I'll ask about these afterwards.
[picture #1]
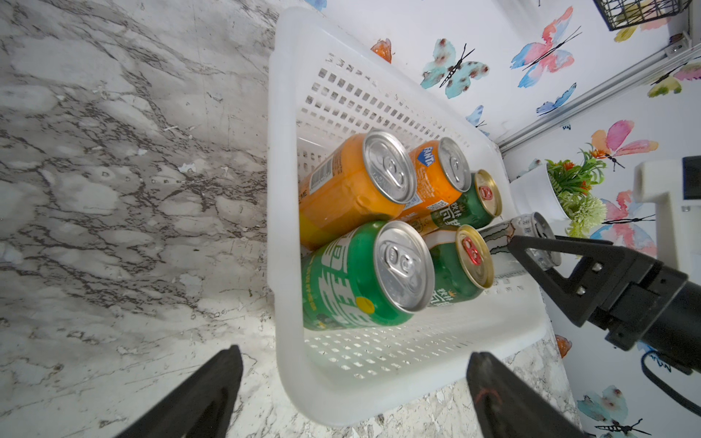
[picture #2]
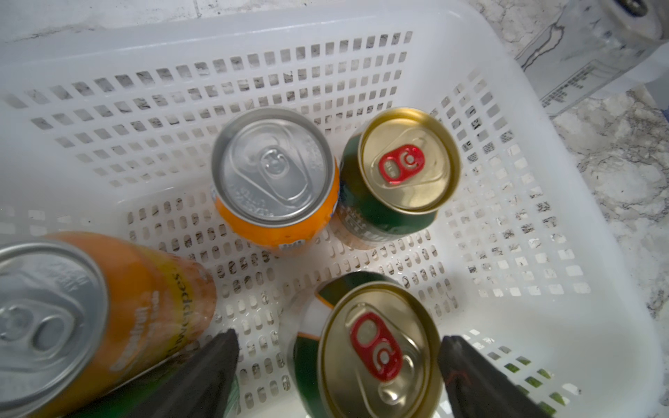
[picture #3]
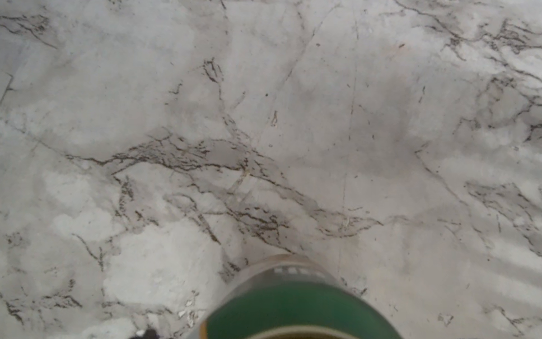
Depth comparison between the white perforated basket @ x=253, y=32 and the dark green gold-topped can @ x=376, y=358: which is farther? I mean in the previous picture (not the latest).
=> white perforated basket
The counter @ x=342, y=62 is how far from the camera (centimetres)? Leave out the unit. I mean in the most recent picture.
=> 20.0
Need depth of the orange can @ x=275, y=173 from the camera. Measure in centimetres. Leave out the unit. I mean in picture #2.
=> 10.1
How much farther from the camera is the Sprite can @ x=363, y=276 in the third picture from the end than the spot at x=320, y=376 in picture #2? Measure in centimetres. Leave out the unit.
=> 4.8
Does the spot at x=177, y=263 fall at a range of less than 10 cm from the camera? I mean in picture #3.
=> No
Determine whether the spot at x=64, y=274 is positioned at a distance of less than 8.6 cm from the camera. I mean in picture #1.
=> No
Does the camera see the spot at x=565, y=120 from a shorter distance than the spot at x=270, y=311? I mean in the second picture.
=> No
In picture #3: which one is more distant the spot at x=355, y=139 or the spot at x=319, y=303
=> spot at x=355, y=139
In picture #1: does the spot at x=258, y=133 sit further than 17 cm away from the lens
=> Yes
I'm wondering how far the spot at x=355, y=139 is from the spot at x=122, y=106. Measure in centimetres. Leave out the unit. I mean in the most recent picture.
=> 12.0
